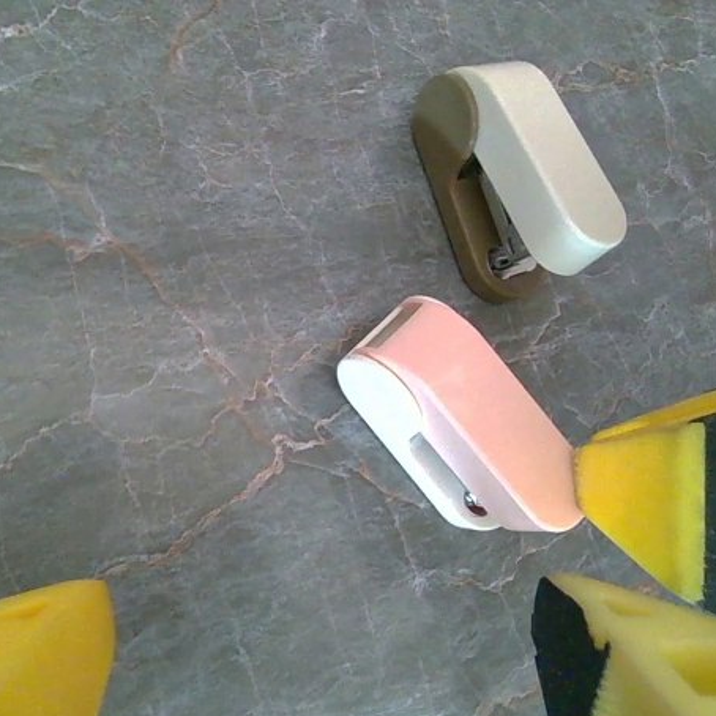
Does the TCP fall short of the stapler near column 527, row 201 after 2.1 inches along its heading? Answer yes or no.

yes

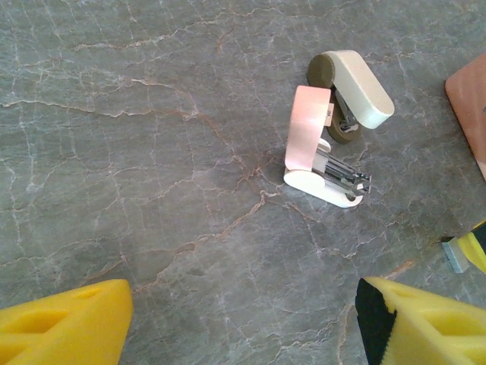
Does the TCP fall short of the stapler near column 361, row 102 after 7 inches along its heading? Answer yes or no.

no

